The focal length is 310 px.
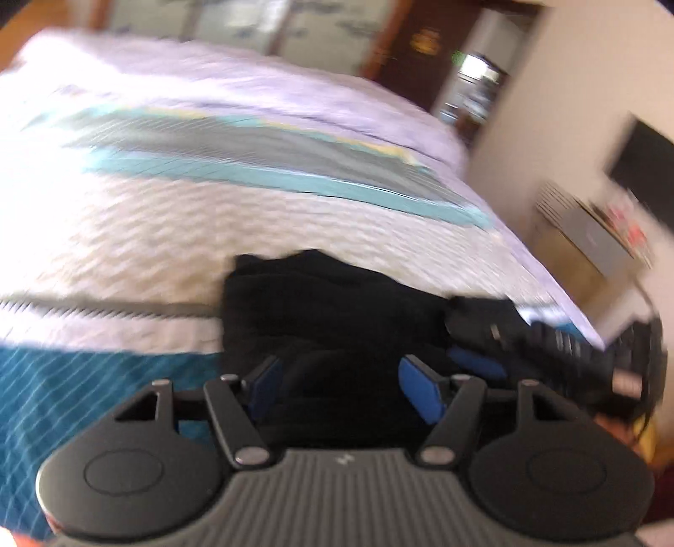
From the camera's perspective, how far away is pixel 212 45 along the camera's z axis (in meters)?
1.040

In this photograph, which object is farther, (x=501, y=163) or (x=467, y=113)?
(x=467, y=113)

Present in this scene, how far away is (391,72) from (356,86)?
135.9 centimetres

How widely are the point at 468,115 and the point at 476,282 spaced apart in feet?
10.663

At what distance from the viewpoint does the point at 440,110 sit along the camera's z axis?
2.585 metres

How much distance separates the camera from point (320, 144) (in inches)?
29.44

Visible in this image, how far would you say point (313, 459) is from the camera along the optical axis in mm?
59

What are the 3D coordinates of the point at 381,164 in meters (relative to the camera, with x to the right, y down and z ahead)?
(0.099, -0.344, 0.805)

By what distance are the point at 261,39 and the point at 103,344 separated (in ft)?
7.375

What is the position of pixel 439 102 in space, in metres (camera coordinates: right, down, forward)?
(0.891, -1.782, 2.489)

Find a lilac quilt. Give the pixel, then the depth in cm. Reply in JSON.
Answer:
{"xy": [261, 93], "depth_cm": 86.4}

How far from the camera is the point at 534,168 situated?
1613 mm

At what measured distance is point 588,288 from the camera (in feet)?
3.330

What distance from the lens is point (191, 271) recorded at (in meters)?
0.304

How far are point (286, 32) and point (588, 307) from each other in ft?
7.770

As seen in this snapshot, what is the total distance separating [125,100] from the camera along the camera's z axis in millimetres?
569

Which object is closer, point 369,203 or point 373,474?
point 373,474

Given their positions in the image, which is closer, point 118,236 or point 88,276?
point 88,276

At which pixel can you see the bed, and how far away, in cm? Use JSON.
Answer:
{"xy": [169, 219], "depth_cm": 35.1}

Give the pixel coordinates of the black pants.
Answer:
(320,303)
